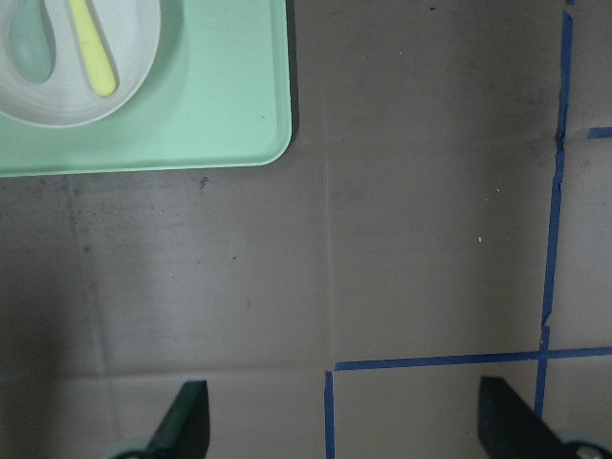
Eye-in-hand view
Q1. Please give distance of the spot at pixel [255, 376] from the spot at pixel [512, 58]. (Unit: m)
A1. Somewhere around 0.411 m.

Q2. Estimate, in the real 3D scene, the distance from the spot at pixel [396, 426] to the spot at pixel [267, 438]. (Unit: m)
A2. Somewhere around 0.147 m.

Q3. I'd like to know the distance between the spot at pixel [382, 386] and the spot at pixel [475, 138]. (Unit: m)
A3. roughly 0.282 m

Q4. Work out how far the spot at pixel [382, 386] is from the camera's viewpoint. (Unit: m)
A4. It's 0.492 m away.

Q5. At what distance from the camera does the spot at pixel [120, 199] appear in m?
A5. 0.435 m from the camera.

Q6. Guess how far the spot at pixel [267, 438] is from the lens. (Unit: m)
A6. That's 0.502 m.

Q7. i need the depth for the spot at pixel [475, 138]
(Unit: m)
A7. Approximately 0.432 m.

